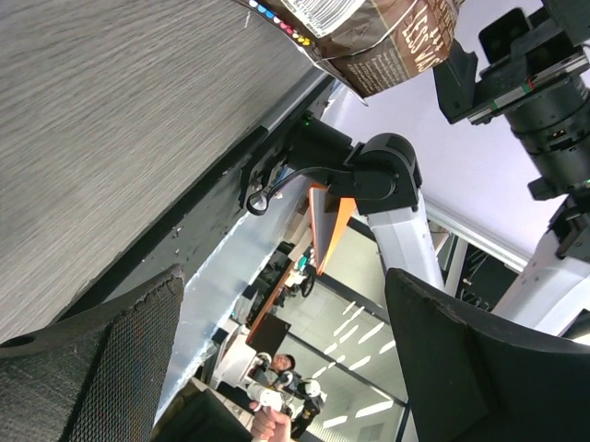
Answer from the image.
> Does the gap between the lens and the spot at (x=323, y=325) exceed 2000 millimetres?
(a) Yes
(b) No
(a)
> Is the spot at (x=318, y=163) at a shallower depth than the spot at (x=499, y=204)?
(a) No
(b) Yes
(b)
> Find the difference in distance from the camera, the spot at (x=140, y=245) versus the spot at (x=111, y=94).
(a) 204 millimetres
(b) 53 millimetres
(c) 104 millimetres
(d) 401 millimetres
(c)
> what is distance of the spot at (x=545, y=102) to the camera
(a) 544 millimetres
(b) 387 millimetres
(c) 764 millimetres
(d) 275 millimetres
(d)
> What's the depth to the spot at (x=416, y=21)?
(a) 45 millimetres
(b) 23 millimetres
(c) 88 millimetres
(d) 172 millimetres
(d)
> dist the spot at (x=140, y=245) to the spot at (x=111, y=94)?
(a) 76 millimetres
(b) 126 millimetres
(b)
